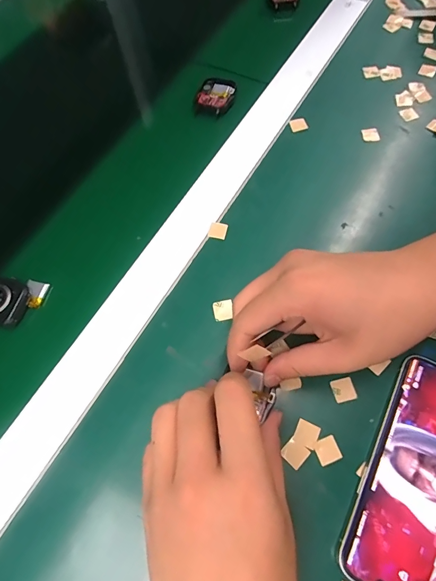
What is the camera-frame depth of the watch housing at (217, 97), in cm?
37.4
